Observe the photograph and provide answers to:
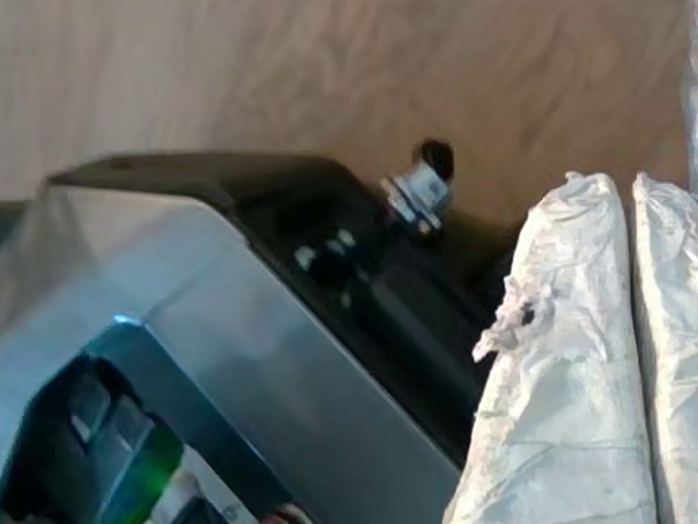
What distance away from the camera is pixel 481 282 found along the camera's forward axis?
17.71 inches

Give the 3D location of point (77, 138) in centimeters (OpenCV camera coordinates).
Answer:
(-23.6, -11.1, 85.8)

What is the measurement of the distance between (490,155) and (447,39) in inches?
3.15

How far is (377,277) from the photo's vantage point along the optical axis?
38.5 centimetres

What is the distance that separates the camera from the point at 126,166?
18.76 inches

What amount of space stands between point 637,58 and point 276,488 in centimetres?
30.6

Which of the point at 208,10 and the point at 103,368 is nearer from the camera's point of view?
the point at 103,368

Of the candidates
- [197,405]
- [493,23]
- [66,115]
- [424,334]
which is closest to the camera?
[424,334]

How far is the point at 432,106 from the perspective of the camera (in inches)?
23.19

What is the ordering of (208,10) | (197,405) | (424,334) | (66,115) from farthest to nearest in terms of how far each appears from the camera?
(66,115)
(208,10)
(197,405)
(424,334)

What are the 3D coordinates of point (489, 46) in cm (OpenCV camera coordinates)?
(8.9, -13.6, 54.6)

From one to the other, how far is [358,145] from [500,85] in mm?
131

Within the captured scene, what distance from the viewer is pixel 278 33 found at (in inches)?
25.96

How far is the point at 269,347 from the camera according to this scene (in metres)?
0.389

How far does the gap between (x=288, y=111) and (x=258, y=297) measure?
322mm

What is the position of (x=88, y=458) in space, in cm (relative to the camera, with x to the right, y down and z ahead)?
(-15.8, 12.4, 59.8)

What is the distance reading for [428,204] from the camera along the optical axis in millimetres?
404

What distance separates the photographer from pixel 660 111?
48.6 cm

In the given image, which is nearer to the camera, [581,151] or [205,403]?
[205,403]

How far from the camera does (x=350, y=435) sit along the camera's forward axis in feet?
1.228

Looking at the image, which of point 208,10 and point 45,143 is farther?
point 45,143

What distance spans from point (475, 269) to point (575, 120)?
0.133 m

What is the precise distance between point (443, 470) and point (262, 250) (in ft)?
0.383
